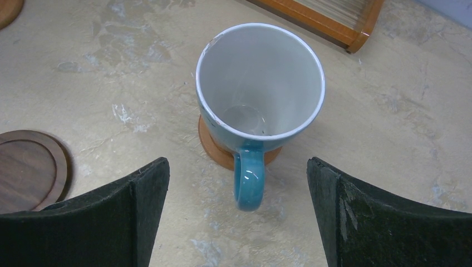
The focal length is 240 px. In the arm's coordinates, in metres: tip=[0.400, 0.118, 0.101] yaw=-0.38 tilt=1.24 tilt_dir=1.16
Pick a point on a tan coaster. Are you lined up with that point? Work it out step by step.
Tan coaster: at (214, 152)
Going straight down, the gripper lands at: (237, 164)
Offset right in the image ≈ -0.015 m
Offset up in the image ≈ 0.030 m
Image right, in the arm's axes = (cos(yaw), sin(yaw)) = (cos(-0.38), sin(-0.38)) = (0.929, -0.371)
Image up, in the arm's axes = (-sin(yaw), cos(yaw)) = (0.371, 0.929)
Move = offset right * image right + offset up * image up = -0.015 * (0.929, -0.371) + 0.030 * (0.371, 0.929) = (-0.003, 0.033) m
New position = tip + move = (0.400, 0.118) + (-0.003, 0.033) = (0.397, 0.151) m
Distance to move = sqrt((-0.003)^2 + 0.033^2) = 0.033 m
Lined up (within 0.02 m)? 0.033 >= 0.02, so no
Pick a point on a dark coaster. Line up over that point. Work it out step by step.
Dark coaster: at (28, 167)
Going straight down, the gripper lands at: (237, 164)
Offset right in the image ≈ -0.180 m
Offset up in the image ≈ 0.010 m
Image right, in the arm's axes = (cos(yaw), sin(yaw)) = (cos(-0.38), sin(-0.38)) = (0.929, -0.371)
Image up, in the arm's axes = (-sin(yaw), cos(yaw)) = (0.371, 0.929)
Move = offset right * image right + offset up * image up = -0.180 * (0.929, -0.371) + 0.010 * (0.371, 0.929) = (-0.164, 0.076) m
New position = tip + move = (0.400, 0.118) + (-0.164, 0.076) = (0.236, 0.194) m
Distance to move = sqrt((-0.164)^2 + 0.076^2) = 0.181 m
Lined up already (within 0.02 m)? 0.181 >= 0.02, so no
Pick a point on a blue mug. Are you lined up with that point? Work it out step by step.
Blue mug: at (260, 84)
Going straight down, the gripper lands at: (237, 164)
Offset right in the image ≈ 0.023 m
Offset up in the image ≈ 0.078 m
Image right, in the arm's axes = (cos(yaw), sin(yaw)) = (cos(-0.38), sin(-0.38)) = (0.929, -0.371)
Image up, in the arm's axes = (-sin(yaw), cos(yaw)) = (0.371, 0.929)
Move = offset right * image right + offset up * image up = 0.023 * (0.929, -0.371) + 0.078 * (0.371, 0.929) = (0.050, 0.064) m
New position = tip + move = (0.400, 0.118) + (0.050, 0.064) = (0.450, 0.182) m
Distance to move = sqrt(0.050^2 + 0.064^2) = 0.081 m
Lined up (within 0.02 m)? 0.081 >= 0.02, so no
